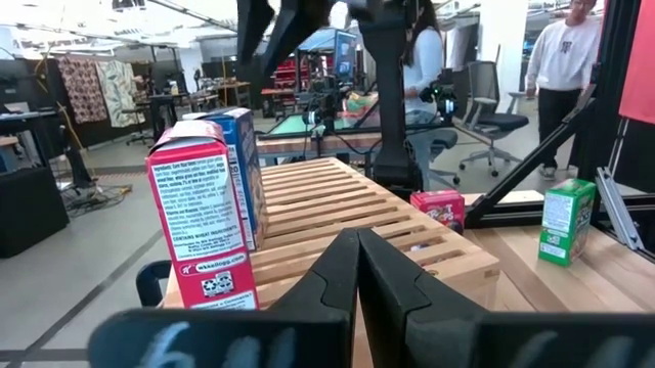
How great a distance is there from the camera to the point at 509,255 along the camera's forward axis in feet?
1.822

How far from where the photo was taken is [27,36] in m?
4.325

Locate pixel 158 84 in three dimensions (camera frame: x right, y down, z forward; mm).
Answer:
(-2553, -1531, 4895)

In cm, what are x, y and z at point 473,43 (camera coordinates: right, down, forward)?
(202.2, -203.0, 464.4)

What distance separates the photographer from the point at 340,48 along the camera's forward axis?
264.6cm

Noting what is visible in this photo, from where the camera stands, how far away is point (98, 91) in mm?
4630

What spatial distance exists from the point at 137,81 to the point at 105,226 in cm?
282.1

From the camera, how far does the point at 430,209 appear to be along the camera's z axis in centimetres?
50.4

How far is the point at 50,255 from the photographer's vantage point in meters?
2.567

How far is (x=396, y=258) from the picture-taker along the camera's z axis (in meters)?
0.082

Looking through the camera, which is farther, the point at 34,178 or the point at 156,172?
the point at 34,178

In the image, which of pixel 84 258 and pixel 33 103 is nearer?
pixel 84 258

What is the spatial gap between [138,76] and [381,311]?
19.120 ft

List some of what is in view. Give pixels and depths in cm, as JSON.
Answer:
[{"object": "table", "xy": [522, 268], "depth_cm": 51.9}]

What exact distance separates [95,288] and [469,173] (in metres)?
3.217

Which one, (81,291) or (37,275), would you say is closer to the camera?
(81,291)

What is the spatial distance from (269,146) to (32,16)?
4891mm

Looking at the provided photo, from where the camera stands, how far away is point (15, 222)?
8.493ft
